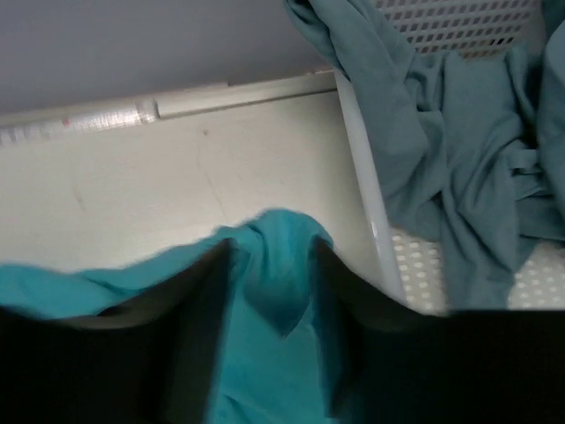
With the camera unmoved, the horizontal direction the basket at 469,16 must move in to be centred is left.
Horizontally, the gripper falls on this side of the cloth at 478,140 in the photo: left
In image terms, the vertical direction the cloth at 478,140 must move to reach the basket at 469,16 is up.
